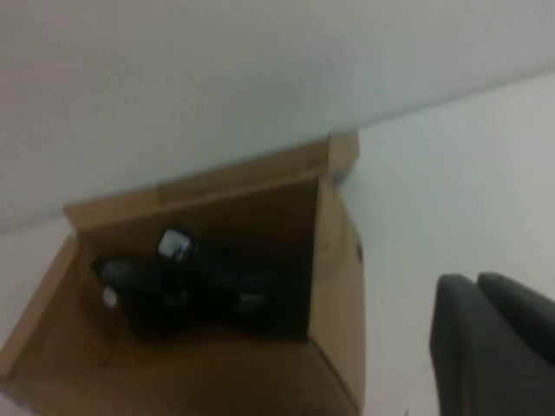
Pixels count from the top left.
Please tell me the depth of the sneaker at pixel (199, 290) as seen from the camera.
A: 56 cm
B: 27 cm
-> A: 56 cm
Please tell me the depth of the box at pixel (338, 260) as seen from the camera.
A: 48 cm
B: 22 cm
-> A: 48 cm
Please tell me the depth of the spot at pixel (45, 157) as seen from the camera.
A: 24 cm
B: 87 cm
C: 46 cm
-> B: 87 cm
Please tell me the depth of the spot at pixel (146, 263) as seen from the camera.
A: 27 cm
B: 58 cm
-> B: 58 cm
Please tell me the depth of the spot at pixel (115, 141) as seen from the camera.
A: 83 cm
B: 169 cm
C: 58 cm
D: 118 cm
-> A: 83 cm
